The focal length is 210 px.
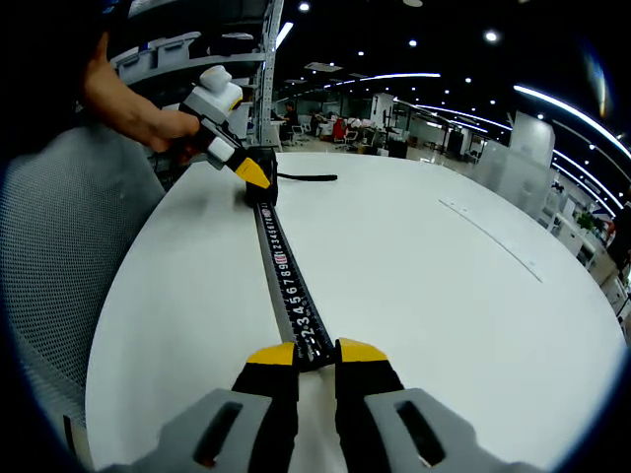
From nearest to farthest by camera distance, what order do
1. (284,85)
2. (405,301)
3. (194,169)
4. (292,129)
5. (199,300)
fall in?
(199,300) → (405,301) → (194,169) → (292,129) → (284,85)

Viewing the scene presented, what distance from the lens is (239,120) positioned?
1.11m

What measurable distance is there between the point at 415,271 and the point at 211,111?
32.8 cm

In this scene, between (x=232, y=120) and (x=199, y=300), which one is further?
(x=232, y=120)

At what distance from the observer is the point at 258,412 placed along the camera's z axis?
0.05 meters

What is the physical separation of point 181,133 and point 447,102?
720.6 cm

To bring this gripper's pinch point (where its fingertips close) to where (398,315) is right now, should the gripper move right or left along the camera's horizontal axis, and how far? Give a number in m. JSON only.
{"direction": "right", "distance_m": 0.062}

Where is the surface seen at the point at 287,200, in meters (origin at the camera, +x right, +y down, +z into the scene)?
(-0.053, -0.069, 0.328)

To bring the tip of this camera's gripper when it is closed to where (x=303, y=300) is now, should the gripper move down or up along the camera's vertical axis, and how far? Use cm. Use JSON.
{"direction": "up", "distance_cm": 1.9}

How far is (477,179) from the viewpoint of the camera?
0.83 m

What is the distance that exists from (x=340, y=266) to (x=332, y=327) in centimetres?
7.2

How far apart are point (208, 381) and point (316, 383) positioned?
0.233 ft

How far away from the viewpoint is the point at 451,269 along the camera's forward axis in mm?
216

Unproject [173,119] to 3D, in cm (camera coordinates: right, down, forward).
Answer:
(-18.8, -15.8, 18.1)

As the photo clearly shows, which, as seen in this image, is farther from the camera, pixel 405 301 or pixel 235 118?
pixel 235 118

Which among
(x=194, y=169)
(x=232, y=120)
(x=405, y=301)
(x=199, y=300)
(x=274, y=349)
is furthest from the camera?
(x=232, y=120)

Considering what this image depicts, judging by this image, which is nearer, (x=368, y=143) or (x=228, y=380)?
(x=228, y=380)

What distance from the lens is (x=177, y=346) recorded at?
0.11 metres

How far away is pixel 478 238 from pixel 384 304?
26.1 cm

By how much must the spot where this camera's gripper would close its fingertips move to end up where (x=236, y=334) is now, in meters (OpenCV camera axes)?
(-0.065, 0.005, 0.008)

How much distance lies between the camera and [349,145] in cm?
476.4

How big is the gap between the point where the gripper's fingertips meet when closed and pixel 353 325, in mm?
33

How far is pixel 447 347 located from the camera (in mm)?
132

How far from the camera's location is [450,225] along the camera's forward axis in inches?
12.46

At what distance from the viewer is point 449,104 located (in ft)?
14.62

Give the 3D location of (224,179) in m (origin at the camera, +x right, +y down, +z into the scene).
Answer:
(-0.209, -0.138, 0.406)

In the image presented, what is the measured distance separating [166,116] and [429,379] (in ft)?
1.27
